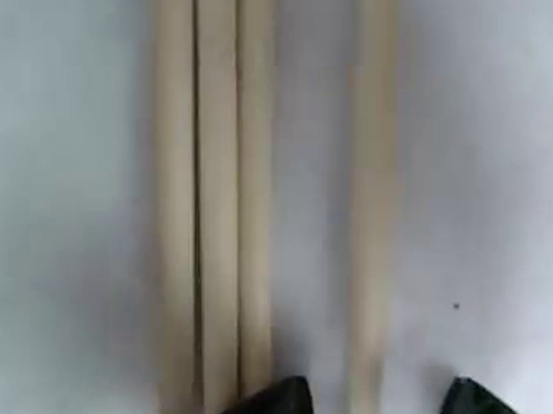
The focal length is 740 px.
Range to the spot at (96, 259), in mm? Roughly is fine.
116mm
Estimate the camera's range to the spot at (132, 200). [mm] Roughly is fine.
115mm
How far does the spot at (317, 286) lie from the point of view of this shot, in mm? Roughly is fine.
116mm
